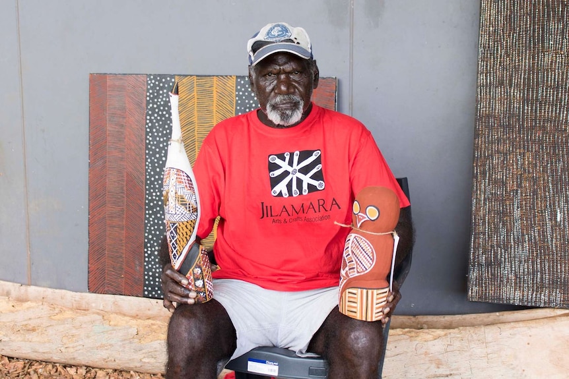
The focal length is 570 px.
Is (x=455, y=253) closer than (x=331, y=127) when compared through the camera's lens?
No

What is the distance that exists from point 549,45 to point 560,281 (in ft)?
3.62

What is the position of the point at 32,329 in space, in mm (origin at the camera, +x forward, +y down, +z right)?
(3090, 762, -1369)

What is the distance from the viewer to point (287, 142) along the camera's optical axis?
6.93 ft

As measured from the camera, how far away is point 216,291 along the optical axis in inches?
78.4

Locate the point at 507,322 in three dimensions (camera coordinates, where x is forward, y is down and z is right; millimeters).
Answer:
(2852, 667, 1115)

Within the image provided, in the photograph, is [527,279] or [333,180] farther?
[527,279]

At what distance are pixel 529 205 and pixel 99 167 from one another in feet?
7.44

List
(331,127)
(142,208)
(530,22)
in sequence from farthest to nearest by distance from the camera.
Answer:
(142,208) → (530,22) → (331,127)

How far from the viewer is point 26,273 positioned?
137 inches

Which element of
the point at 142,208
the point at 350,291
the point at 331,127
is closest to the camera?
the point at 350,291

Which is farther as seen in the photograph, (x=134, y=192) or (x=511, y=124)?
(x=134, y=192)

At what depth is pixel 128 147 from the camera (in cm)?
314

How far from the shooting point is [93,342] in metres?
2.99

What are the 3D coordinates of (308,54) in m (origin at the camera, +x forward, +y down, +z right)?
(2.10, -0.50, 0.09)

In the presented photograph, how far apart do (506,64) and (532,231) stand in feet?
2.61

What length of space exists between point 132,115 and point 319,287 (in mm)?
1604

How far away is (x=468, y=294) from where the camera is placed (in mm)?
2773

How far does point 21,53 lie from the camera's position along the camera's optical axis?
3316mm

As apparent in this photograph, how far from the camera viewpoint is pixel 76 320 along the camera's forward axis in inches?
122

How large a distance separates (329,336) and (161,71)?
1.87 metres

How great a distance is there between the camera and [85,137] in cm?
327

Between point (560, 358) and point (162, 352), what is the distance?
6.30 feet
